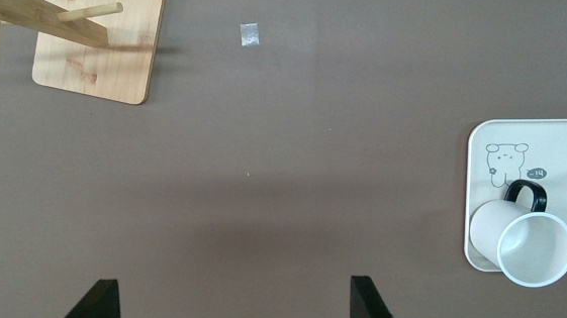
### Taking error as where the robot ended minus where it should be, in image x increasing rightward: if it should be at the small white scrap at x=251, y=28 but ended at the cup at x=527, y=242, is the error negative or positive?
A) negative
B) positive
B) positive

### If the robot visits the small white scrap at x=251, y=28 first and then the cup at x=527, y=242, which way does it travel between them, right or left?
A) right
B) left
A) right

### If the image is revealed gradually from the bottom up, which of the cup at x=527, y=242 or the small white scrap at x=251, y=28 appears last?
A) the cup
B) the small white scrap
B) the small white scrap

